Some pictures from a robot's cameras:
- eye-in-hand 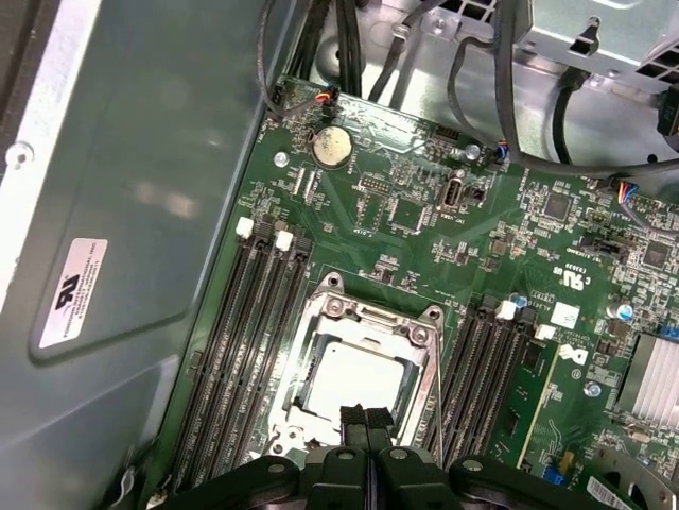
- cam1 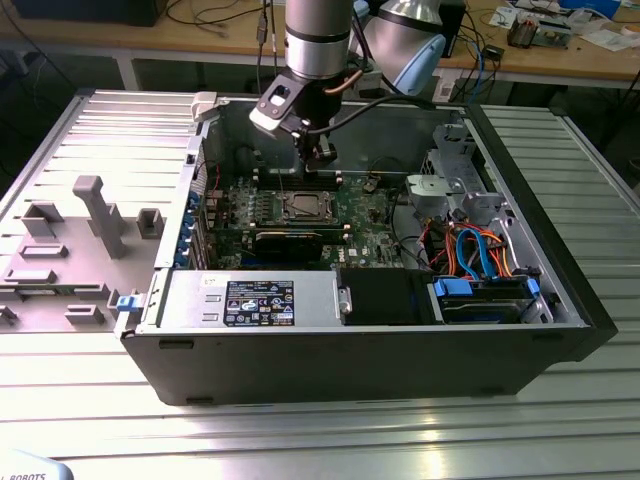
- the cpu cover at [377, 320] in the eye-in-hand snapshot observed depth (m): 0.22
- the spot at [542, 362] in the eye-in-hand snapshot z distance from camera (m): 0.20
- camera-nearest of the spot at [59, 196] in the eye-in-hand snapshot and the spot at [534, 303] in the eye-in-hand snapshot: spot at [59, 196] in the eye-in-hand snapshot
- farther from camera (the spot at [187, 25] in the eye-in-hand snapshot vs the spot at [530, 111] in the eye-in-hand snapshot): spot at [530, 111] in the eye-in-hand snapshot
